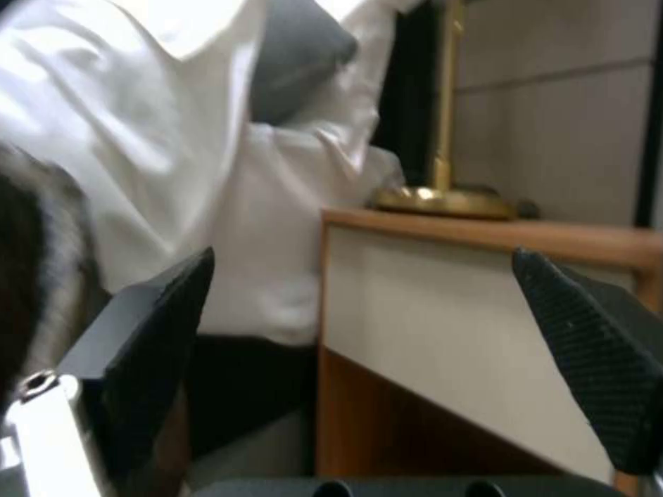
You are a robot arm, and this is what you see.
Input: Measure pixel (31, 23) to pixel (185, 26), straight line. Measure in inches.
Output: About 5.6 in.
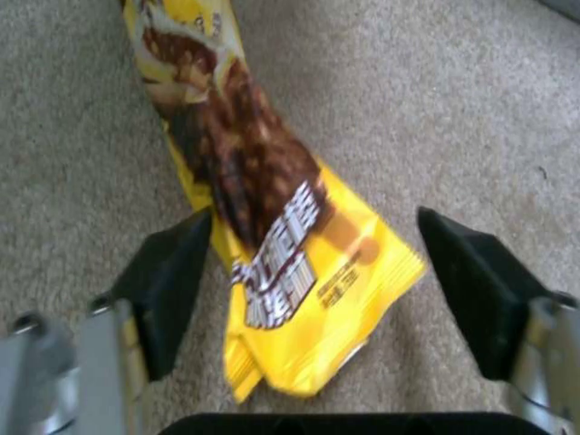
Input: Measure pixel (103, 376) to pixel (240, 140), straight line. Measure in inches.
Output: About 3.3 in.
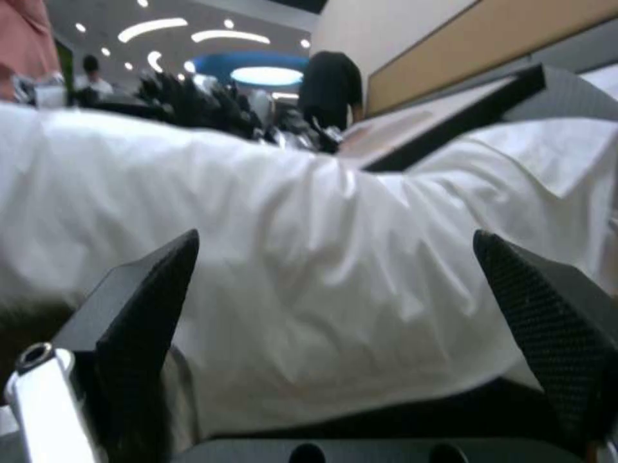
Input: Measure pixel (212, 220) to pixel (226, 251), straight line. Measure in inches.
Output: About 1.2 in.
